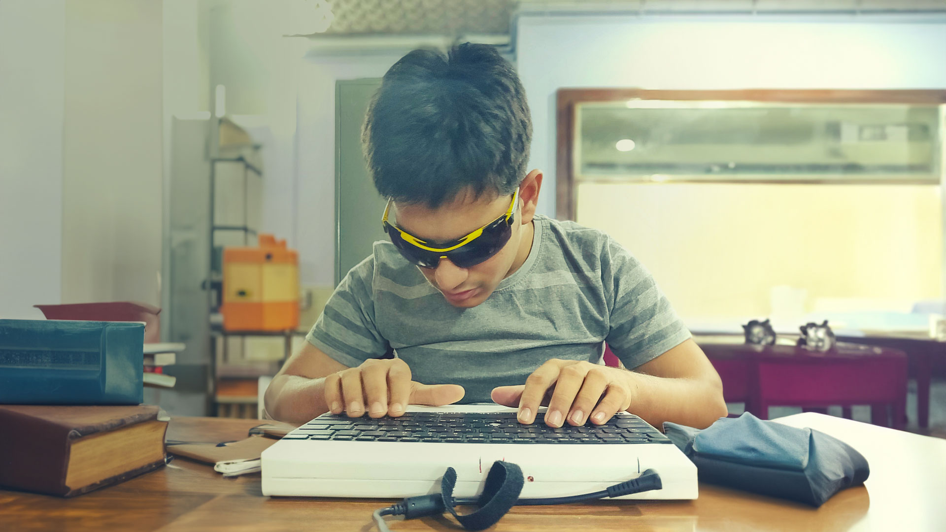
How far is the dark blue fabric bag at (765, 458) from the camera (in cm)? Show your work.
Endpoints: (664, 432), (868, 476)
Actual span ≈ 16.0 cm
Span in pixels = sqrt((868 - 664)^2 + (476 - 432)^2) = 209 px
Focal length ≈ 540 px
Distance = focal length * actual span / span in pixels = 540 * 16.0 / 209 = 41.3 cm
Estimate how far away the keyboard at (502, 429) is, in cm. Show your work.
Endpoints: (294, 429), (663, 434)
Actual span ≈ 31.3 cm
Span in pixels = sqrt((663 - 294)^2 + (434 - 429)^2) = 369 px
Distance = focal length * actual span / span in pixels = 540 * 31.3 / 369 = 45.8 cm
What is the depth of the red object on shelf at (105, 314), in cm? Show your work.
Endpoints: (33, 305), (159, 336)
Actual span ≈ 21.9 cm
Span in pixels = sqrt((159 - 33)^2 + (336 - 305)^2) = 130 px
Distance = focal length * actual span / span in pixels = 540 * 21.9 / 130 = 91.0 cm
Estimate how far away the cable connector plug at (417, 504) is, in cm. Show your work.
Endpoints: (388, 512), (443, 502)
Actual span ≈ 3.6 cm
Span in pixels = sqrt((443 - 388)^2 + (512 - 502)^2) = 56 px
Distance = focal length * actual span / span in pixels = 540 * 3.6 / 56 = 34.7 cm
